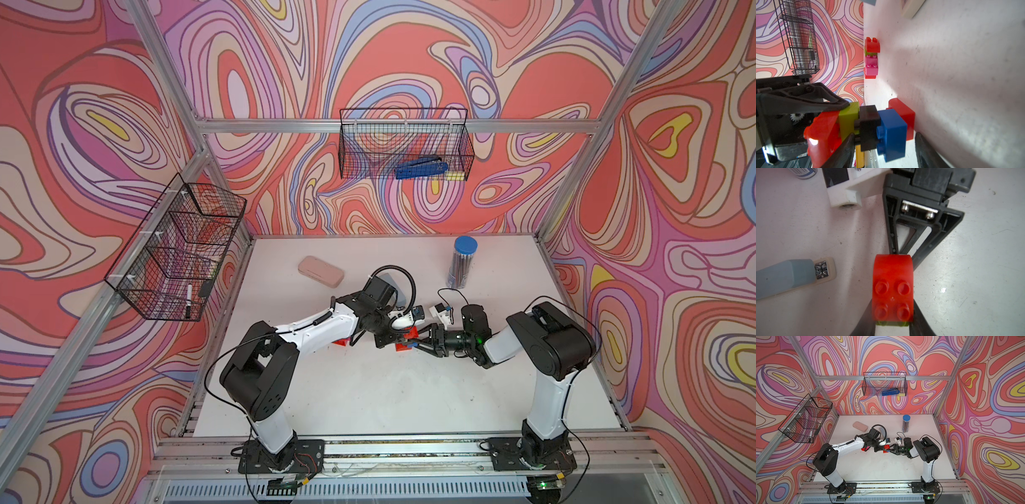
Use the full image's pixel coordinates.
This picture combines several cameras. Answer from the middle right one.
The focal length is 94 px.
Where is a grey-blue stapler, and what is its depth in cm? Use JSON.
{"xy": [785, 277], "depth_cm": 11.2}
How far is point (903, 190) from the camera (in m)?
0.071
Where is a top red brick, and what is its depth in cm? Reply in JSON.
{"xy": [892, 284], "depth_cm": 6.9}
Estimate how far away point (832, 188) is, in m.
0.084
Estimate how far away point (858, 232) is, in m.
0.180
